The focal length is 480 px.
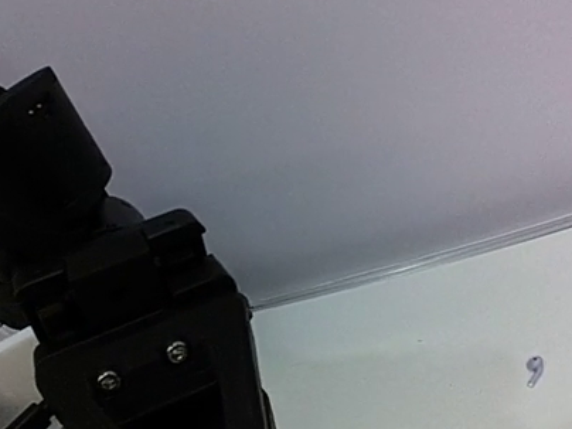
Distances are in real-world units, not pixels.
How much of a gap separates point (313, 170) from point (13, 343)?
443 millimetres

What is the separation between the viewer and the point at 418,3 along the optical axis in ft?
1.474

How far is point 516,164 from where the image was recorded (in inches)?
22.61

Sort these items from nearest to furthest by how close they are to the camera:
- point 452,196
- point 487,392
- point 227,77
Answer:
point 487,392 < point 227,77 < point 452,196

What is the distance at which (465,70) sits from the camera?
49.6cm

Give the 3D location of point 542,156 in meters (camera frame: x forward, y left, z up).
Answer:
(0.571, -0.336, 0.079)

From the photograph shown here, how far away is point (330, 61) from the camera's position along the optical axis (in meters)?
0.481

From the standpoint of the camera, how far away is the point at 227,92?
1.613ft

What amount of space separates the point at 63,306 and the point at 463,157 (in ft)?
1.723

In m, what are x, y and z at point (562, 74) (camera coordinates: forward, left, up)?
(0.503, -0.334, 0.173)

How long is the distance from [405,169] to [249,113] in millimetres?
198

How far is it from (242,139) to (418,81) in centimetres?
20.3

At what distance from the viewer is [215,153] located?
0.532 m

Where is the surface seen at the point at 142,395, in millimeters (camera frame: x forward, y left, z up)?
(120, 39, -49)

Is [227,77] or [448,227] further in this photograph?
[448,227]

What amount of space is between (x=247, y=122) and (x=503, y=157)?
0.322 metres

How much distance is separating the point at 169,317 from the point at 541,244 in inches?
21.50

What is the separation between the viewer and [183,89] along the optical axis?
19.11 inches

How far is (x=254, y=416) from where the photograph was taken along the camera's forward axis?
0.360ft

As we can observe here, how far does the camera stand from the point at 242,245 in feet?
2.009

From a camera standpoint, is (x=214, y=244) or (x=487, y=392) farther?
(x=214, y=244)

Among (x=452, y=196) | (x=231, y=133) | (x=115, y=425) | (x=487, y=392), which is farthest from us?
(x=452, y=196)
